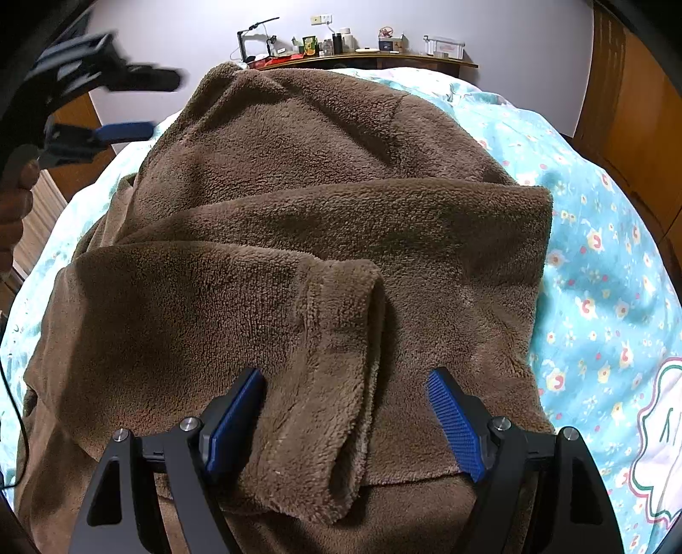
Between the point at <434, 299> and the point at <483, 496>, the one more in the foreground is the point at <483, 496>.
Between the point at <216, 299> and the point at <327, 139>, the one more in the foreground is the point at <216, 299>.
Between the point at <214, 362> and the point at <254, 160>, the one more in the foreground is the point at <214, 362>.
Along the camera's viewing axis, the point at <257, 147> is 130 mm out.
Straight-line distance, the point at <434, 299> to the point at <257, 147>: 130 mm.
